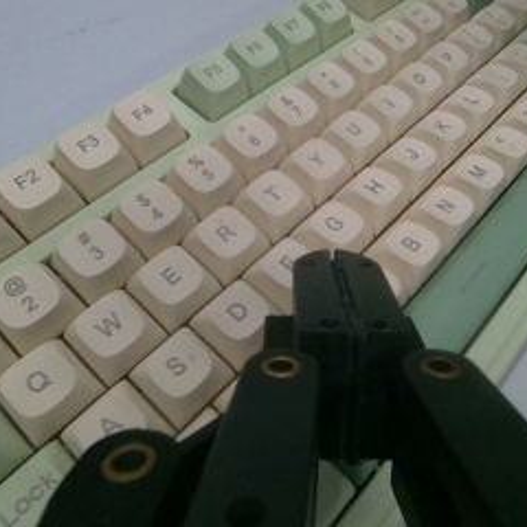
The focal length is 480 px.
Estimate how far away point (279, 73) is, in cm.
16.5
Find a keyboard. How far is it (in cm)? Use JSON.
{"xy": [424, 135], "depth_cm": 15.5}
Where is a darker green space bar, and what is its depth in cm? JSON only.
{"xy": [453, 304], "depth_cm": 12.2}
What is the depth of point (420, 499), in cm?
6.5
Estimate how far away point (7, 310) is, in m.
0.107
